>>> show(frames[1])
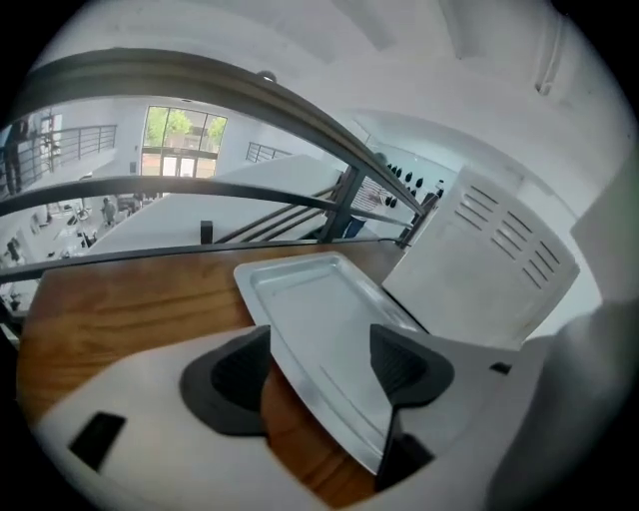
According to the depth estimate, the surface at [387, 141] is 11.1 ft from the camera.
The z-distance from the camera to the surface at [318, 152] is 10.0 ft.
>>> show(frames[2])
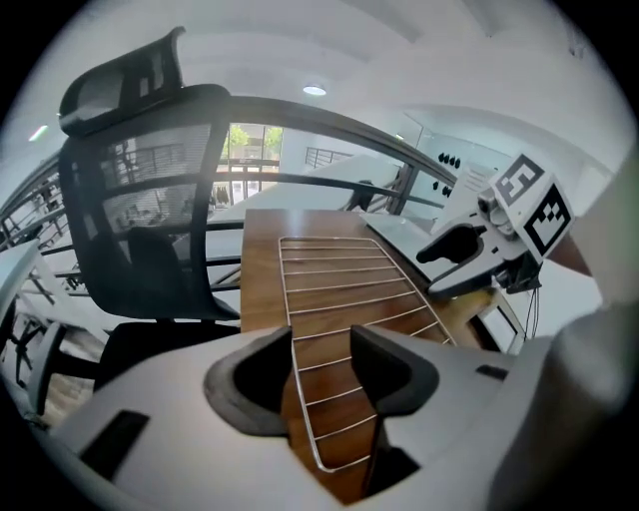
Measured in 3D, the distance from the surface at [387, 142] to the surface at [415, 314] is 1.9 ft.
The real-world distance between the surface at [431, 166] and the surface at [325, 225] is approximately 2.5 ft.
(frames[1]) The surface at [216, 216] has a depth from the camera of 5.2 ft.
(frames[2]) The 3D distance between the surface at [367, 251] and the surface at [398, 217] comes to 0.9 ft.
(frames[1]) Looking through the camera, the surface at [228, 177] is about 4.8 ft away.
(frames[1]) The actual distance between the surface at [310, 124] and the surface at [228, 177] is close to 5.4 ft.
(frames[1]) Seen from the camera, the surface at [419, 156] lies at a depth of 9.9 ft.
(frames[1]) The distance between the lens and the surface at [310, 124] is 0.9 ft.
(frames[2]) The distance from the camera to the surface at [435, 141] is 9.6 ft.
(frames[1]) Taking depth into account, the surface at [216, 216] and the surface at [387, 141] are 14.5 ft apart.
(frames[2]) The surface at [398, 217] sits 1.6 ft from the camera.
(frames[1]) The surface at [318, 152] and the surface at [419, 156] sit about 8.4 ft from each other.
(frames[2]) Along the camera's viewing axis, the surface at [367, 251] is 1.0 ft out.
